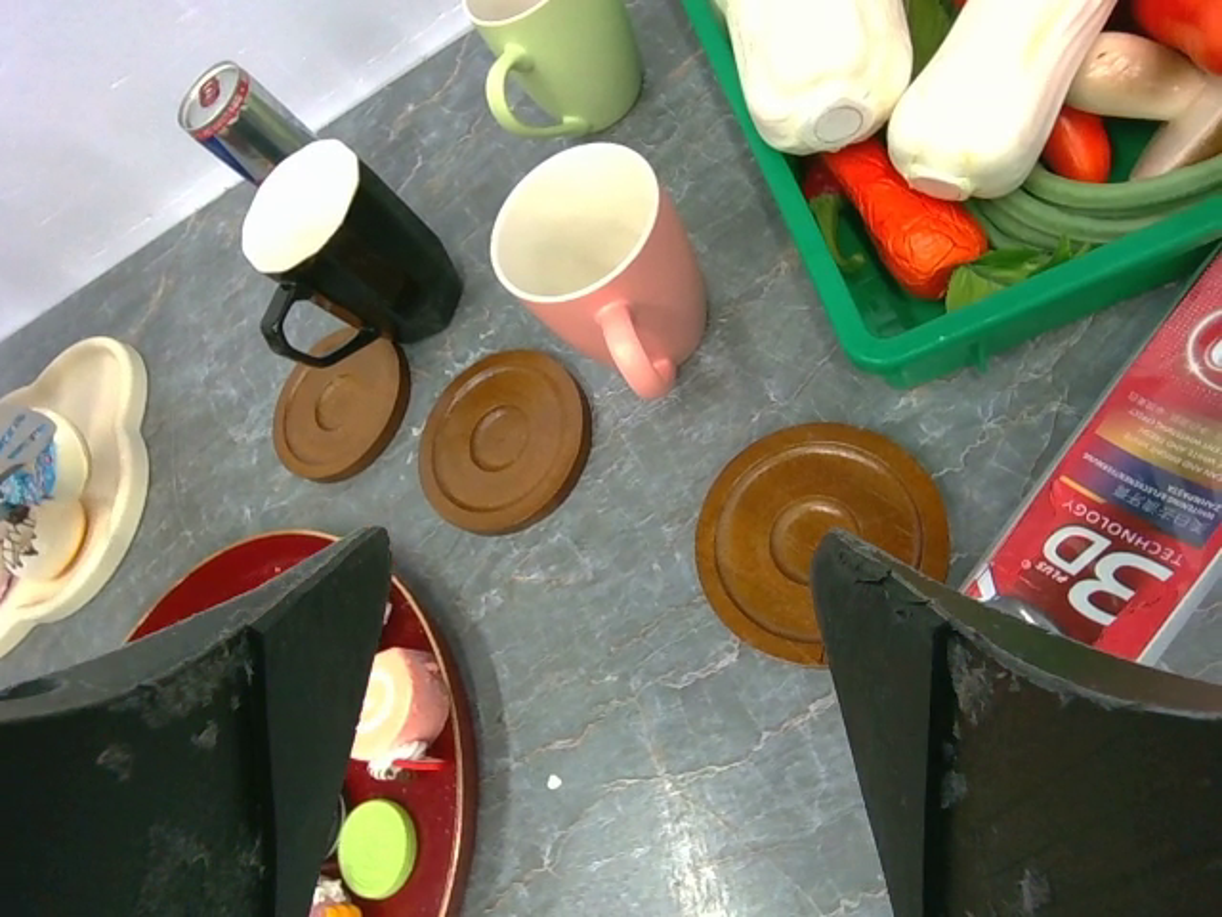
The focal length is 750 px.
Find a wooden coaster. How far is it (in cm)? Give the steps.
Position in the image: (812, 478)
Endpoints: (714, 607), (916, 462)
Apparent size = √((916 - 714)² + (607 - 462)²) = 249 px
Real size ≈ 10.8 cm
Distance = focal length · real size / apparent size = 750 · 10.8 / 249 = 32.5 cm
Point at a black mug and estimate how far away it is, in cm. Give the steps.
Position in the image: (340, 243)
Endpoints: (314, 142), (371, 340)
Apparent size = √((371 - 314)² + (340 - 142)²) = 206 px
Real size ≈ 11.4 cm
Distance = focal length · real size / apparent size = 750 · 11.4 / 206 = 41.5 cm
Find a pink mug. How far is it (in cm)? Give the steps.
Position in the image: (592, 247)
Endpoints: (523, 177), (699, 336)
Apparent size = √((699 - 523)² + (336 - 177)²) = 237 px
Real size ≈ 11.5 cm
Distance = focal length · real size / apparent size = 750 · 11.5 / 237 = 36.4 cm
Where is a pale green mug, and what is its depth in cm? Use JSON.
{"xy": [569, 52], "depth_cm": 42.2}
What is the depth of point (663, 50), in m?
0.49
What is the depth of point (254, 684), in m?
0.09
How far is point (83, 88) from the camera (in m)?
0.60
